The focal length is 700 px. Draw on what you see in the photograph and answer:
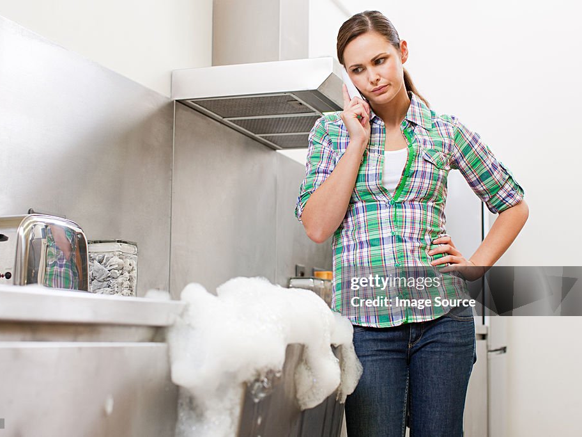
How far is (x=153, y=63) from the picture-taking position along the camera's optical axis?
2086 mm

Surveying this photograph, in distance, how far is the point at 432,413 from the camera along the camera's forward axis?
3.79 ft

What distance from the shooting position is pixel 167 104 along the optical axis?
2.15m

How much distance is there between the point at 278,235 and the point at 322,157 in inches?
61.5

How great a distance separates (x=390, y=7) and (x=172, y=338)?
3435 mm

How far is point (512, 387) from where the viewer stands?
3391 mm

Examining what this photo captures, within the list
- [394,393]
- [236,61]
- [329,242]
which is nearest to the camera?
[394,393]

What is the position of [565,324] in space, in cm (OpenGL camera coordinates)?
(130, -50, -336)

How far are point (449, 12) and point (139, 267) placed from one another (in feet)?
8.27

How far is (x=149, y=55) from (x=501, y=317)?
2136mm

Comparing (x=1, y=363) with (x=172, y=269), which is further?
(x=172, y=269)

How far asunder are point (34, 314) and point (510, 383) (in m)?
3.15

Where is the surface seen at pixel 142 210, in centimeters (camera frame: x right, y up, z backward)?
(-42, 2, -200)

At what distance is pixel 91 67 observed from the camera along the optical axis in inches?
69.8

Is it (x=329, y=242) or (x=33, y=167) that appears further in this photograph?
(x=329, y=242)

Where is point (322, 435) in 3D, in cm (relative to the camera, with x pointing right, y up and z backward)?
(5, -37, -120)

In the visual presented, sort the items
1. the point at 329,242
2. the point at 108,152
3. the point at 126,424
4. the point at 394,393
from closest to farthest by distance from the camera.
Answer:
the point at 126,424, the point at 394,393, the point at 108,152, the point at 329,242

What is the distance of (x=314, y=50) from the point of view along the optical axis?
316 cm

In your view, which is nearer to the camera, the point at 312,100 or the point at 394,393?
the point at 394,393

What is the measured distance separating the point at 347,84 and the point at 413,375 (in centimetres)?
171

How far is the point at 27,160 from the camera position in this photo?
1541 millimetres

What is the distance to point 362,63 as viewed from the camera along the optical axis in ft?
4.15

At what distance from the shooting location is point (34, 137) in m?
1.56
